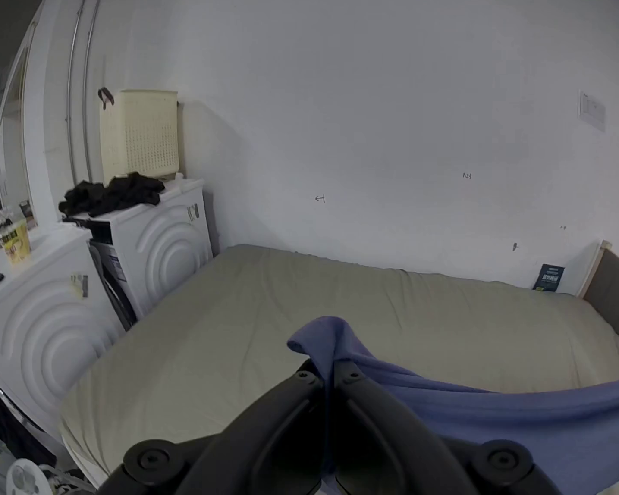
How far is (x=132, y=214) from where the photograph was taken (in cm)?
77.4

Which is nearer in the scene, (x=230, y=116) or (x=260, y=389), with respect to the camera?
(x=260, y=389)

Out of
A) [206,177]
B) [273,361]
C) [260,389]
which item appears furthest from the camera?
[206,177]

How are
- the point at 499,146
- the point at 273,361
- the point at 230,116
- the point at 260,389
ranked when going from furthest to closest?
the point at 230,116 > the point at 499,146 > the point at 273,361 > the point at 260,389

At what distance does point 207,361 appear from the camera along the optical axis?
23.93 inches

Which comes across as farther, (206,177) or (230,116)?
(206,177)

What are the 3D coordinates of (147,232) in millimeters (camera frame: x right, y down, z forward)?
(-658, -64, 861)

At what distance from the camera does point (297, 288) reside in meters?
0.932

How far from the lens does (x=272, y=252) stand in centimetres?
120.9

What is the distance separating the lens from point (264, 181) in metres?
1.199

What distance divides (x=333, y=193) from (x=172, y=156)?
2.925 ft

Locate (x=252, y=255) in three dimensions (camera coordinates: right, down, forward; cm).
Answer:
(-27.7, 4.0, 116.5)

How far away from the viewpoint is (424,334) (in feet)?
2.288

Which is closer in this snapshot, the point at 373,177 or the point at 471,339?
the point at 471,339

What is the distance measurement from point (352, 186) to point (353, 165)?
9.9cm

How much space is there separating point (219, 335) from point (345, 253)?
28.92 inches

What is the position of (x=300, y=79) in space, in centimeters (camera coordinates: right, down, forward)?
(-5.4, -75.2, 93.3)

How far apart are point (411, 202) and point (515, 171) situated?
519mm

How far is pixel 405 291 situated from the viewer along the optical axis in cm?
91.8

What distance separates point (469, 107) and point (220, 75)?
3.881 feet

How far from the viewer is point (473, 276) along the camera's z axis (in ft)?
3.426

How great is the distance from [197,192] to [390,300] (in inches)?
40.37

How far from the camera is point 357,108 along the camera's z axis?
0.922 m
